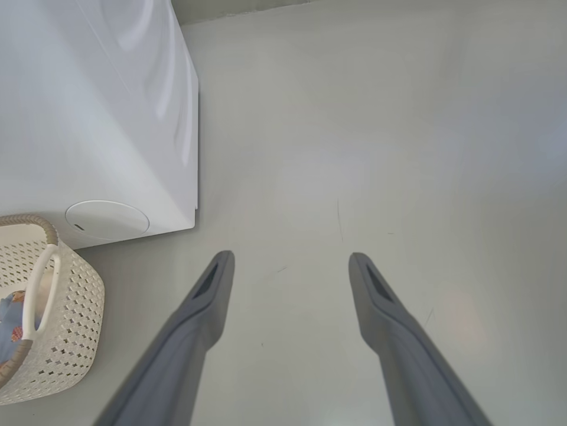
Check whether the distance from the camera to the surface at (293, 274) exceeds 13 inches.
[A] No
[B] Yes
[B] Yes
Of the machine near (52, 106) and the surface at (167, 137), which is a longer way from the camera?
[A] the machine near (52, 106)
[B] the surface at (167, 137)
[B] the surface at (167, 137)
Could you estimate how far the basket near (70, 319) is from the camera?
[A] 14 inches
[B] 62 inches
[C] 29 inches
[A] 14 inches
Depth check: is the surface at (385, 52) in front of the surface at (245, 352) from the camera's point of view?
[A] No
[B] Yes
[A] No
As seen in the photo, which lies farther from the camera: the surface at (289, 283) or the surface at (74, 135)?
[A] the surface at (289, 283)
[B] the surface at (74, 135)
[A] the surface at (289, 283)
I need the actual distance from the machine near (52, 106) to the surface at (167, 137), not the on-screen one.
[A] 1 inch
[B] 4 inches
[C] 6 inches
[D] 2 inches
[C] 6 inches
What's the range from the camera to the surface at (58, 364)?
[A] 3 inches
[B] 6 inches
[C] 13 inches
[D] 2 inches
[C] 13 inches
